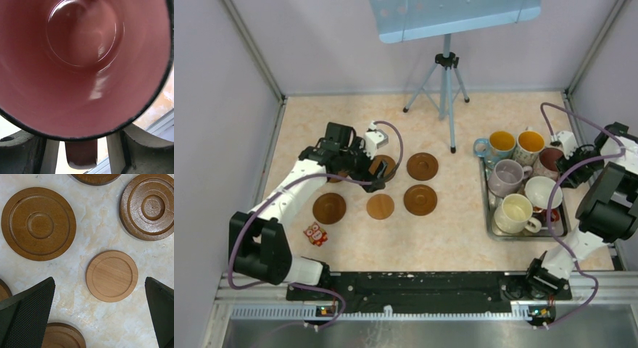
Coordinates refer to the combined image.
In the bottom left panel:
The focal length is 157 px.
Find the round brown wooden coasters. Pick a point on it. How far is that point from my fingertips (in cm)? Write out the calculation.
Where the fingertips would meet: at (99, 281), depth ≈ 14.9 cm
Round brown wooden coasters: at (38, 223), depth ≈ 23.8 cm
Ahead = object depth - fingertip depth = 23.8 - 14.9 = 8.9 cm
Right of the fingertips ≈ -9.3 cm
Down from the fingertips ≈ -7.6 cm
Total distance = √(ahead² + right² + down²) = √(8.9² + (-9.3)² + (-7.6)²) = 14.9 cm
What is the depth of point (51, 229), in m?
0.242
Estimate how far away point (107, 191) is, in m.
0.250
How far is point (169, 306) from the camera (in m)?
0.099
